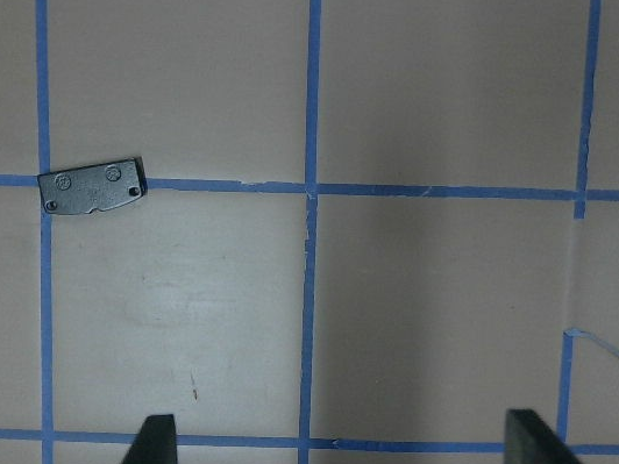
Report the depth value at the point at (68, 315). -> Close to 49.1 centimetres.
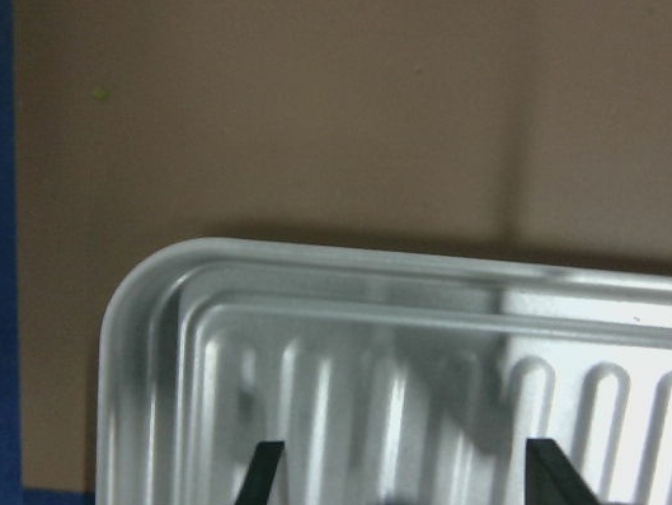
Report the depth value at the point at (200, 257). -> Close to 15.0 centimetres.
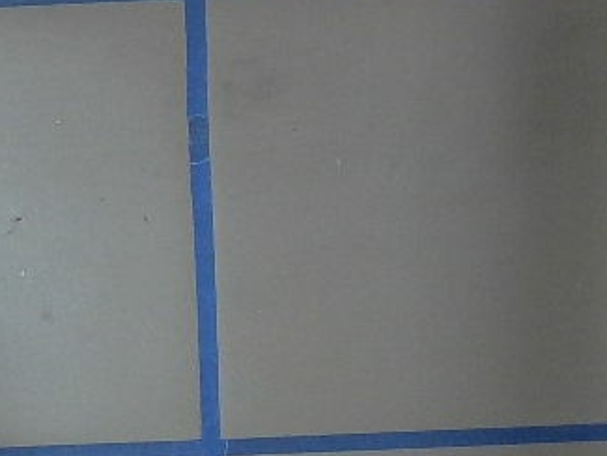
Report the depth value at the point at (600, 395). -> Close to 48.5 centimetres.
